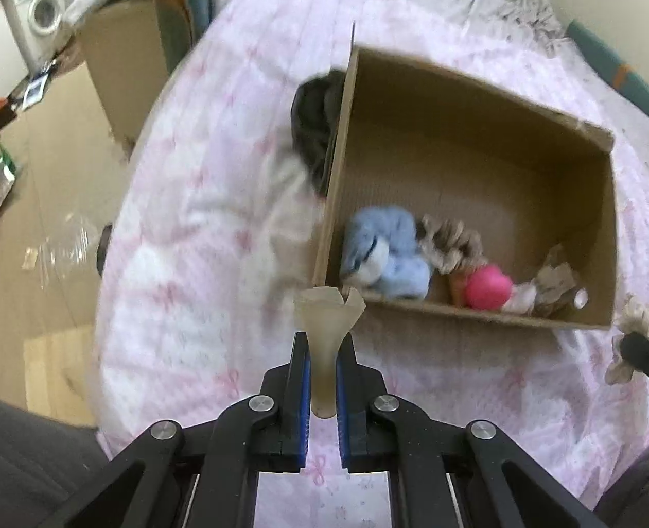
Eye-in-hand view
distance from camera to the spot at <385, 93> (centimeters) ... 25.8
the spot at <174, 452> depth value (centimeters) ... 6.1
farther target (the spot at <406, 154>, the spot at <447, 78>) ... spot at <406, 154>
